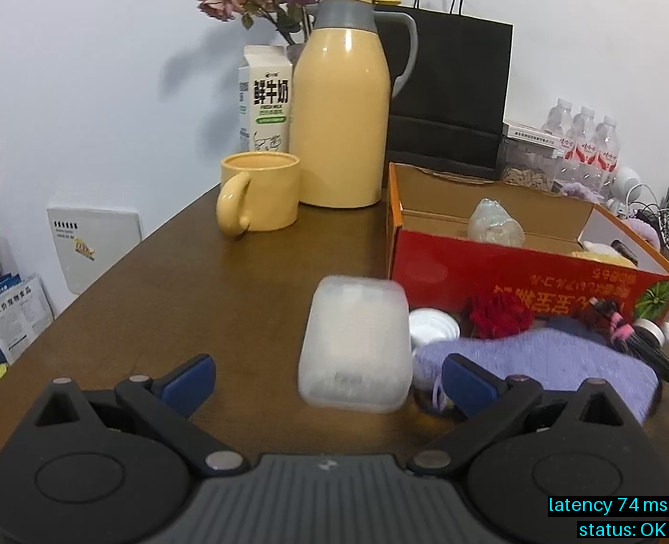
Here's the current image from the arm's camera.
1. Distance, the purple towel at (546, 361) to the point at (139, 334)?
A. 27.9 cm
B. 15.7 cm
A.
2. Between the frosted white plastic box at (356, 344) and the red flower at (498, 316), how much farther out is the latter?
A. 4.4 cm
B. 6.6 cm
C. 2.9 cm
A.
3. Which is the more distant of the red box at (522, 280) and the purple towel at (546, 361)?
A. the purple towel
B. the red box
B.
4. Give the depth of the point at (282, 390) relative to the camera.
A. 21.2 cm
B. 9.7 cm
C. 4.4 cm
A.
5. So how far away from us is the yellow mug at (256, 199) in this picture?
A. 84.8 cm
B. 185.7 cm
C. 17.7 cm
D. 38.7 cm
D.
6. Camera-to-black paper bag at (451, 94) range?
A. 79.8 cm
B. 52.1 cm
B.
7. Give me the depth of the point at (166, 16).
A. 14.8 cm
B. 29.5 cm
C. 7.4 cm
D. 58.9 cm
D.
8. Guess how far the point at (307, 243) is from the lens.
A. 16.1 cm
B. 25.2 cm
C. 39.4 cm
C.
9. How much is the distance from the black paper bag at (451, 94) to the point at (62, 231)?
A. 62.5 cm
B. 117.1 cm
B.
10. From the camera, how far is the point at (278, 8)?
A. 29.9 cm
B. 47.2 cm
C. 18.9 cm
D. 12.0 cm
B.
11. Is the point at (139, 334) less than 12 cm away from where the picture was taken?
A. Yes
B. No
B.
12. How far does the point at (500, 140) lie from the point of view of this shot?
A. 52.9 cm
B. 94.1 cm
A.
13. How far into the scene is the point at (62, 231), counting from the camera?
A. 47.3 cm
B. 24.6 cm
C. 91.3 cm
C.
